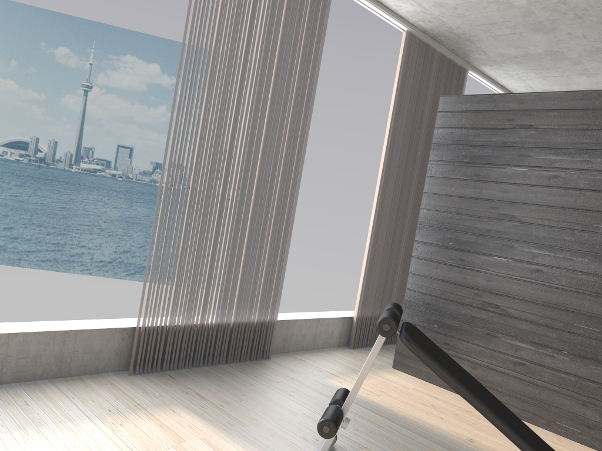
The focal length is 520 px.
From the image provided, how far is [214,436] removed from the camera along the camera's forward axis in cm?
241

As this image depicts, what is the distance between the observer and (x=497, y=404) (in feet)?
7.03

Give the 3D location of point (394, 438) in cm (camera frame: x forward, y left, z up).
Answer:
(274, -49, -112)

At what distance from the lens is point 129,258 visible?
31473 millimetres

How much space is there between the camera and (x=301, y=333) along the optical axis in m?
4.08

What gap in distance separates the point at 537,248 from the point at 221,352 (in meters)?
2.17

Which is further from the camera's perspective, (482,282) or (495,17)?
(495,17)

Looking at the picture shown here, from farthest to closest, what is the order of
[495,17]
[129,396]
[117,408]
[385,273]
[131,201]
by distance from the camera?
[131,201] > [385,273] > [495,17] > [129,396] > [117,408]

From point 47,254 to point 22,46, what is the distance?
11817 millimetres

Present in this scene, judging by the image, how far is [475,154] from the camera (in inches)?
148

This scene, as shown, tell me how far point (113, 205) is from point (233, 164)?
2976 centimetres

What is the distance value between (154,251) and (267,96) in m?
1.24

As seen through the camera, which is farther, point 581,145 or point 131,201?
point 131,201

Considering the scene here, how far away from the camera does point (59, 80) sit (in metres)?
29.8

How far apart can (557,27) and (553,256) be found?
1.80 m

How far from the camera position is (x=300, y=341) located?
4084mm

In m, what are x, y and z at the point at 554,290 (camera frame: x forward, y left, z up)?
(3.30, -1.60, -0.41)

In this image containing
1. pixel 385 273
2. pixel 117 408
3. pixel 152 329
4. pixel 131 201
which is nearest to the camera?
pixel 117 408

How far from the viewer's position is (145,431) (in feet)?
7.71

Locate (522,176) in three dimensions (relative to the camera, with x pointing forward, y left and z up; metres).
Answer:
(3.51, -1.49, 0.33)

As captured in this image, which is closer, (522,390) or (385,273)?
(522,390)

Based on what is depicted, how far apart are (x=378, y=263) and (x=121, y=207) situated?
29.0m

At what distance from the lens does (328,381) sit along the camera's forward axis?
347 cm
